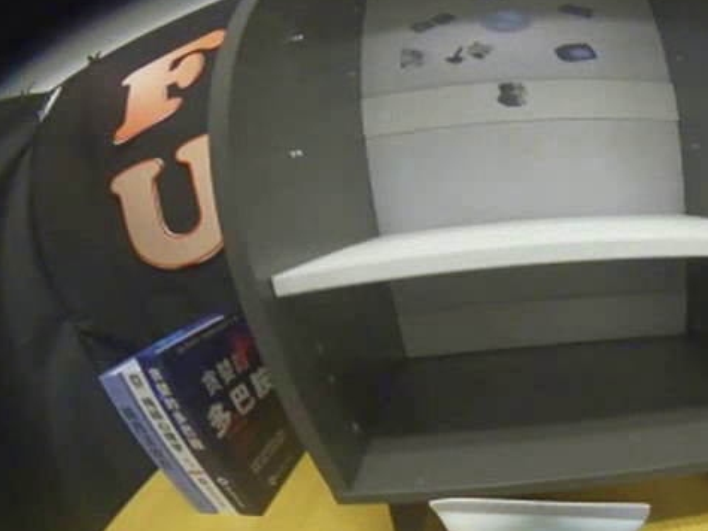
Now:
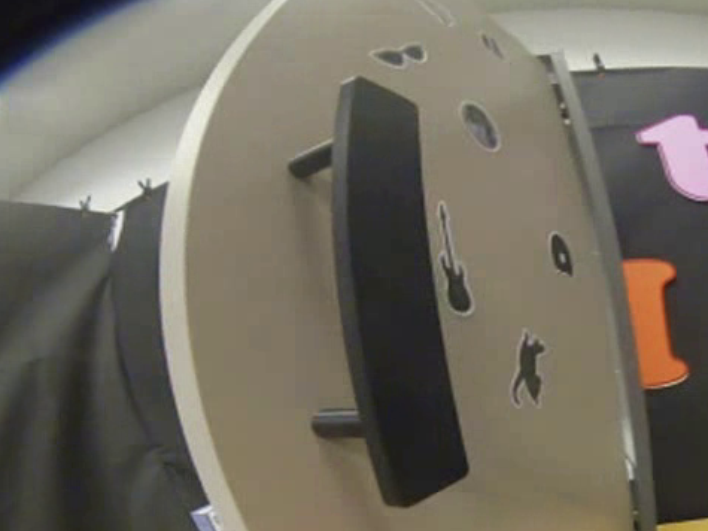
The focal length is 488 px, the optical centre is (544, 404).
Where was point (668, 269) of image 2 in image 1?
out of view
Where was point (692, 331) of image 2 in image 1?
out of view
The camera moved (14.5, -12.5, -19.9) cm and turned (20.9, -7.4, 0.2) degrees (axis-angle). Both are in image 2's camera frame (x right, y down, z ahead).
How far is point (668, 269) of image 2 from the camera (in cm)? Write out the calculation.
In image 1: out of view, so can't triangulate
Estimated depth ≈ 95.8 cm
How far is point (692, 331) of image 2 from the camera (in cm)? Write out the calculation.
In image 1: out of view, so can't triangulate
Estimated depth ≈ 97.1 cm
